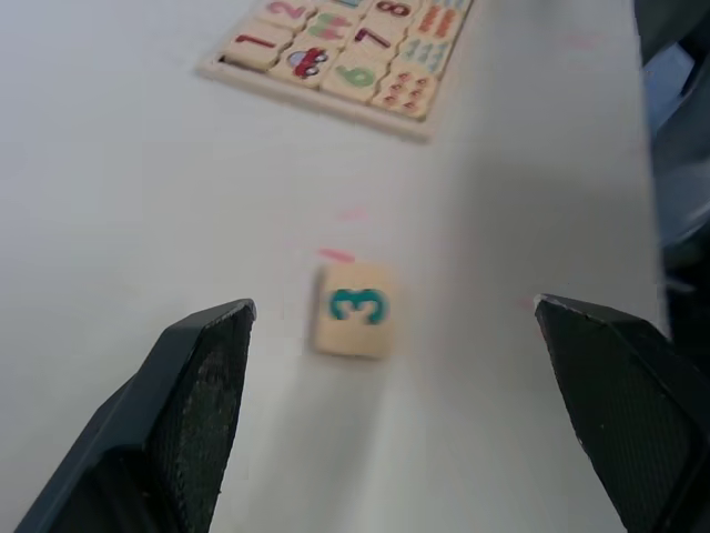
### Depth to the spot at pixel 608,38, please. In centimeters, please. Just the number.
28.1

### Could you estimate how far the spot at pixel 414,333 is from the camera (centimeters)? Just the number.
15.7

### The spot at pixel 631,448 is less than 11 cm from camera, true? Return a boolean.
true

### Find the depth of the spot at pixel 291,64. In centimeters, please. Just the number.
22.8

### Range to the spot at pixel 201,352 (centimeters)? Just the number.
7.1

